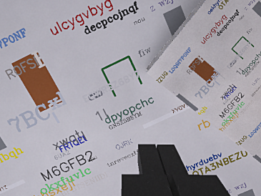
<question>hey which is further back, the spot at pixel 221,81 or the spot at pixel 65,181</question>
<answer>The spot at pixel 65,181 is the farther one.</answer>
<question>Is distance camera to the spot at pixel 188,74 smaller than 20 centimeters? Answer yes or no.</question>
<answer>Yes.</answer>
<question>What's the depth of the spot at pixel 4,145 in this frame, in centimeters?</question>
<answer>The camera is 17.4 centimeters from the spot at pixel 4,145.</answer>
